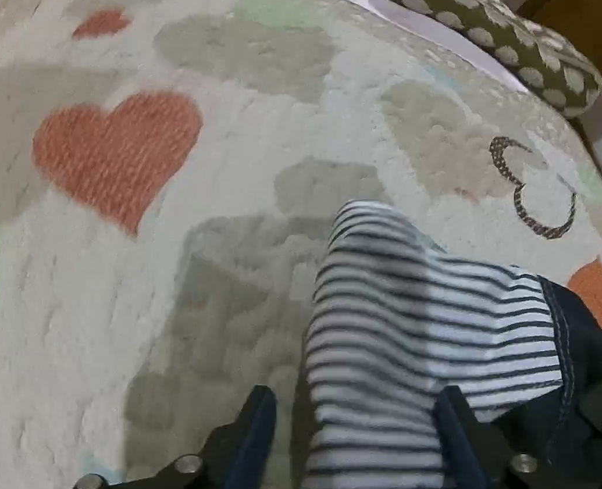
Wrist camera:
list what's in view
striped fabric item, printed quilted cover, green patterned fabric, gripper fingers
Along the viewing direction, how far away is pixel (x=53, y=260)? No need to be exact.
The camera's distance to pixel (x=53, y=260) comes out to 0.12 meters.
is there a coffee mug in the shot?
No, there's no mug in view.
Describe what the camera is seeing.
A striped black-and-white cloth item with a dark section lies on a pale quilted cover printed with hearts, with the gripper's dark fingers at the bottom edge.
What is the depth value of the heart-patterned quilt at pixel (x=127, y=316)? No need to be exact.
Along the camera's viewing axis, the heart-patterned quilt at pixel (x=127, y=316) is 0.12 meters out.
